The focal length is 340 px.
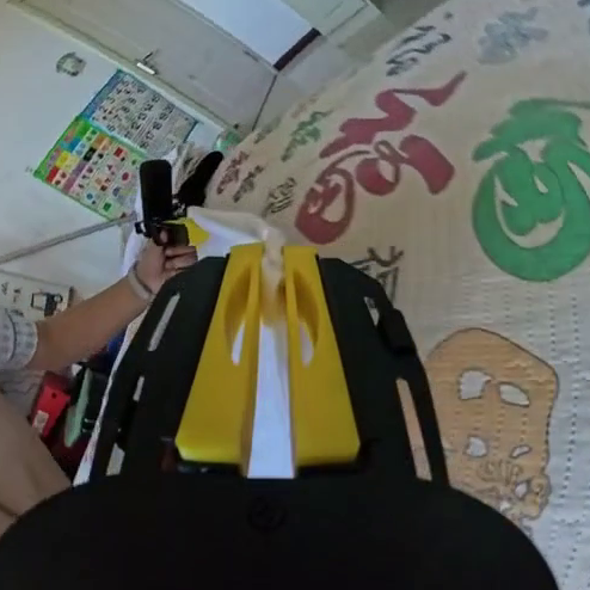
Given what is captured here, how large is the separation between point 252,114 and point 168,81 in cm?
72.2

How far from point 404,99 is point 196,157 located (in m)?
0.603

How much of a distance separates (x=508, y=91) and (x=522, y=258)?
157 mm

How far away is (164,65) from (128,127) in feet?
2.053

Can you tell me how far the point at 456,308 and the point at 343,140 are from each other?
283 millimetres

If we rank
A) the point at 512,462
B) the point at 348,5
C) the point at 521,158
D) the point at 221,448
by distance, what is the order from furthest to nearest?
the point at 348,5
the point at 521,158
the point at 512,462
the point at 221,448

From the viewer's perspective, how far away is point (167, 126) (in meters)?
1.990

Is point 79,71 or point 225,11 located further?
point 225,11

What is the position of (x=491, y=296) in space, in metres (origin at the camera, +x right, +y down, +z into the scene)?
(0.122, 0.004, 0.192)

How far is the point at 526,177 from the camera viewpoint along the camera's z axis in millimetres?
191

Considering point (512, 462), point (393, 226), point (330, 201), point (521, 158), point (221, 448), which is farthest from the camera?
point (330, 201)

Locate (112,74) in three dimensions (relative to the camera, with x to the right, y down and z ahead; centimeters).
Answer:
(-122.5, -146.8, 174.8)

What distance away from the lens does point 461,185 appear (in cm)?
23.2

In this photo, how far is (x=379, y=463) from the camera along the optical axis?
0.201 feet

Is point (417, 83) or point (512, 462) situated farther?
point (417, 83)

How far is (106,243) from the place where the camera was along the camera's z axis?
5.819ft

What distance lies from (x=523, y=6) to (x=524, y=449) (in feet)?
1.318

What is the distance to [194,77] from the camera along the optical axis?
211.8cm

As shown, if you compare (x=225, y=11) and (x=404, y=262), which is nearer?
(x=404, y=262)

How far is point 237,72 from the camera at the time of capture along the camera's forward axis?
2.359 metres

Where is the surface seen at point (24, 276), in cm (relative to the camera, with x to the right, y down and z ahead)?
(-146.2, -6.0, 146.5)

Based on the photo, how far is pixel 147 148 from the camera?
75.16 inches

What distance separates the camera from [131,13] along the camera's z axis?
5.864 ft
